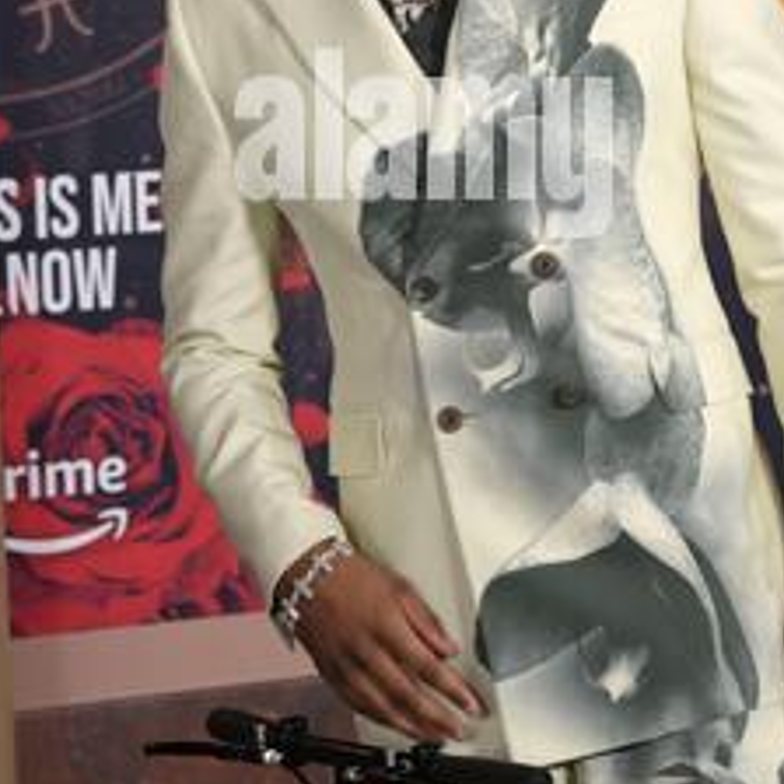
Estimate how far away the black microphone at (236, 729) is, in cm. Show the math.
Edges: (205, 721), (267, 734)
Real span across the view ~ 5.4 cm
Apparent span = sqrt((267 - 205)**2 + (734 - 721)**2) = 63 px
Focal length ~ 2570 px
Distance from the camera = focal length * real span / apparent span = 2570 * 5.4 / 63 = 220.3 cm
